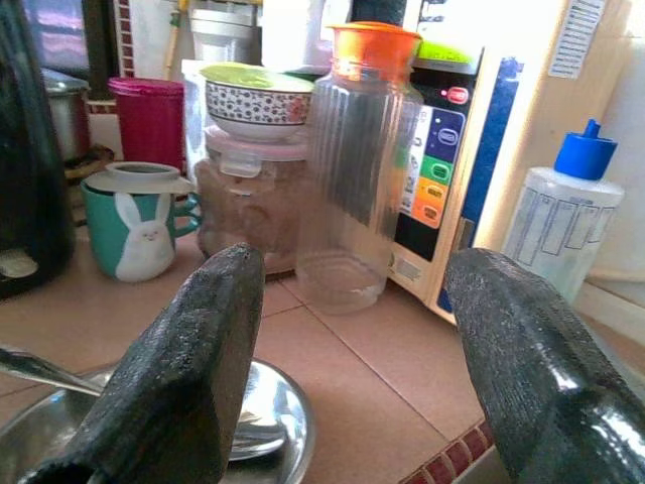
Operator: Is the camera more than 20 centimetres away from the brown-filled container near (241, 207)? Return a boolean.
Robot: True
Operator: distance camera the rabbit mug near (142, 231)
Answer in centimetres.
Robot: Roughly 36.9 centimetres from the viewpoint.
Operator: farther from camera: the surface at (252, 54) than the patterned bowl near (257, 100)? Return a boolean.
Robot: True
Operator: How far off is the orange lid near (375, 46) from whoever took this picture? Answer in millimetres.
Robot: That's 301 millimetres.
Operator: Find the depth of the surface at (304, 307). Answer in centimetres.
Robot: 40.2 centimetres.
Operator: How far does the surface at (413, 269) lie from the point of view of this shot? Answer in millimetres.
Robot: 391 millimetres or so.
